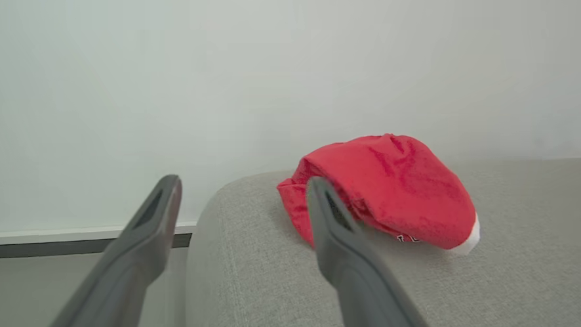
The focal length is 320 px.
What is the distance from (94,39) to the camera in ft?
1.60

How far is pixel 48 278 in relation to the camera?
0.60 metres

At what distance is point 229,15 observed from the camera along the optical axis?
0.54 metres

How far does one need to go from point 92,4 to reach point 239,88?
27.6cm

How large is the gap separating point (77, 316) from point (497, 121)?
93.5cm

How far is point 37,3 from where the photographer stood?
1.448ft

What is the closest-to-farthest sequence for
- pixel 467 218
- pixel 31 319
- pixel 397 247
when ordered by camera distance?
1. pixel 467 218
2. pixel 397 247
3. pixel 31 319

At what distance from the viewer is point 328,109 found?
2.219ft

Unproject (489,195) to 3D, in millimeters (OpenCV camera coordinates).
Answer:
(233, 38, 407)

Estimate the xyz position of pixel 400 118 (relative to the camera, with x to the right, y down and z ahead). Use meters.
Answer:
(0.235, -0.098, 0.736)

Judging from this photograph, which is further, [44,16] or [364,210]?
[44,16]

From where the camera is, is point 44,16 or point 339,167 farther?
point 44,16

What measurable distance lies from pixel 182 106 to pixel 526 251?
53.2 centimetres

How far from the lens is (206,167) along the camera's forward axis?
2.169 ft

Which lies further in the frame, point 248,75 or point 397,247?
point 248,75

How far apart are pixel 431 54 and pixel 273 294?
60.3cm

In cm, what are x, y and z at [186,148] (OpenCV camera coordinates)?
(-21.0, -3.0, 62.7)

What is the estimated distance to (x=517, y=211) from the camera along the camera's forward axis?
37.8 cm

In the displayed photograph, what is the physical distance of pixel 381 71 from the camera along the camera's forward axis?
669mm

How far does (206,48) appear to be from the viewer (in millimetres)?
550

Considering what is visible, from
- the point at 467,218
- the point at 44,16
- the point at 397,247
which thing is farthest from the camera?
the point at 44,16

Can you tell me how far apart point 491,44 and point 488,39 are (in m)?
0.02

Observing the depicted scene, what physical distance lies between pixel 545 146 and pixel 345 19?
2.226 feet
